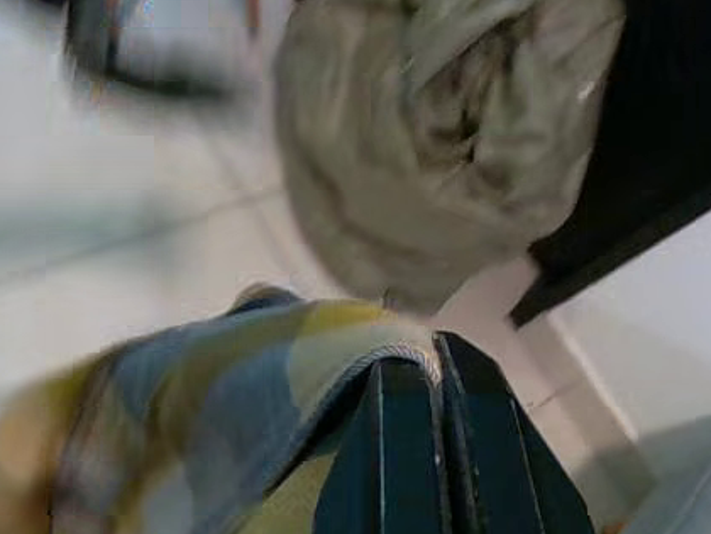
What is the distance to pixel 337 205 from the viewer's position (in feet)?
3.393

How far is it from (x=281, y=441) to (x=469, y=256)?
2.947 feet

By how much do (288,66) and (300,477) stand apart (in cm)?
104.2

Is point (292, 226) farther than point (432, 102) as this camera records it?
Yes

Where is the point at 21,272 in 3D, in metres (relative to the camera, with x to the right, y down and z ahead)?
(-0.453, 0.006, 0.933)

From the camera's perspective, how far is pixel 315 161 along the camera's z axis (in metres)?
1.048

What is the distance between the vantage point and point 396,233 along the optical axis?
97.8cm

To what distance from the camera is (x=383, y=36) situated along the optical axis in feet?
3.294

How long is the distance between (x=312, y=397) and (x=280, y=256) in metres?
1.003

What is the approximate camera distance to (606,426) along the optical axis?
1155 millimetres

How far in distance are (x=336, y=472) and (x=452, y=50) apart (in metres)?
0.847

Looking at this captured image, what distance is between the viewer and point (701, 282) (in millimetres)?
959

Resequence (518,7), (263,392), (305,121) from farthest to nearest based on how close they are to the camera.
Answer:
(305,121)
(518,7)
(263,392)

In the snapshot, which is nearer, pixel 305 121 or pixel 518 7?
pixel 518 7

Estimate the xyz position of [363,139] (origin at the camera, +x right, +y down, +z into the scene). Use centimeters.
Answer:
(1.1, -18.3, 97.5)

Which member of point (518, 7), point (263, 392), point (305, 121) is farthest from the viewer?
point (305, 121)

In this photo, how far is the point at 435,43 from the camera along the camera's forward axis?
86.6 cm

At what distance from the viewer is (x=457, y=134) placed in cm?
92.0

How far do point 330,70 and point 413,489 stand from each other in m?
1.007

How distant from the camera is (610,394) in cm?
113.8

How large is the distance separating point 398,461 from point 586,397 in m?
1.176

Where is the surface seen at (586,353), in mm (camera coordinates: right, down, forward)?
(392, 145, 1149)
